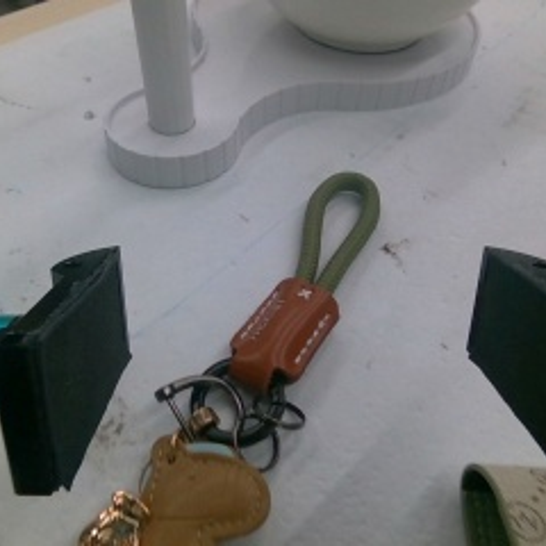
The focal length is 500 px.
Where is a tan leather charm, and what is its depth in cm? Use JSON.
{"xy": [276, 342], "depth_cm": 14.8}
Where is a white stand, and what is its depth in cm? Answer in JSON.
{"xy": [269, 76], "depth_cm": 24.3}
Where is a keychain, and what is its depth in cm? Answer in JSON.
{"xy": [199, 506], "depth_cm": 12.2}
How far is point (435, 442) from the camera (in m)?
0.144
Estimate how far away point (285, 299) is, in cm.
16.1
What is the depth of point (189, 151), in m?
0.203
